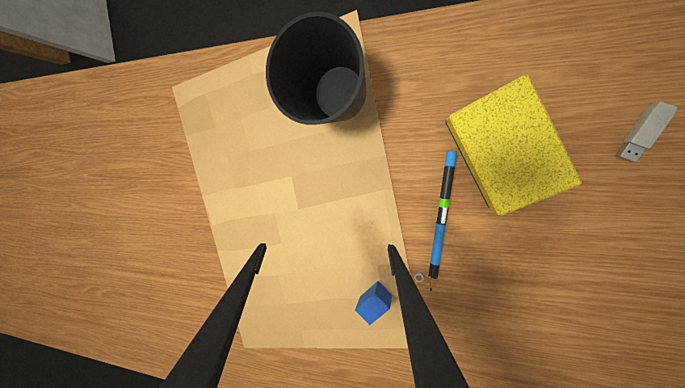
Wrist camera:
Query: Report the depth value at the plug at x=646, y=130. Use inches.
Result: 7.8 inches
Query: Between the sponge at x=512, y=148 and the pen at x=442, y=216, what's closest to the camera?
Result: the sponge
Query: For the spot at pixel x=76, y=386 and the nut at x=417, y=279, whose distance to the camera is larger?
Result: the spot at pixel x=76, y=386
